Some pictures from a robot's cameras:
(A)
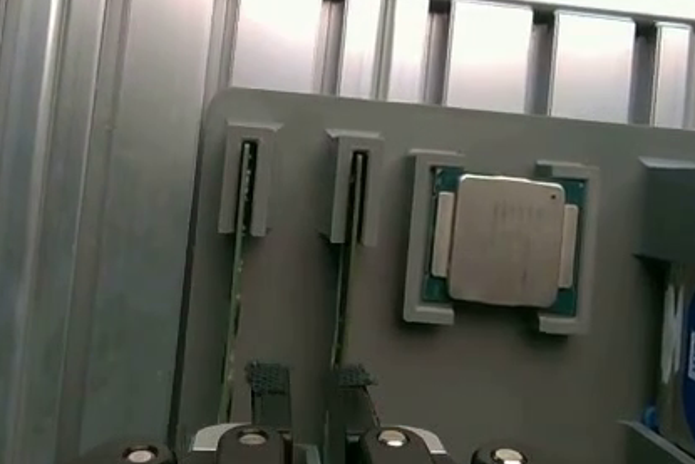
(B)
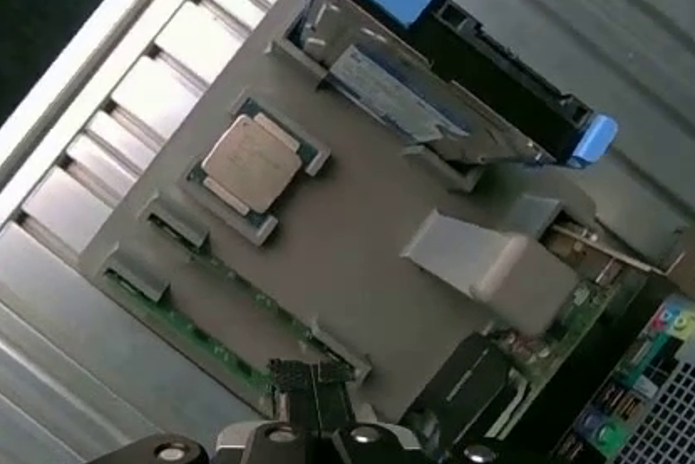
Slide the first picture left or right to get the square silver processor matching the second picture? left
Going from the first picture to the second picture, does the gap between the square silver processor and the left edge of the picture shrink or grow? shrink
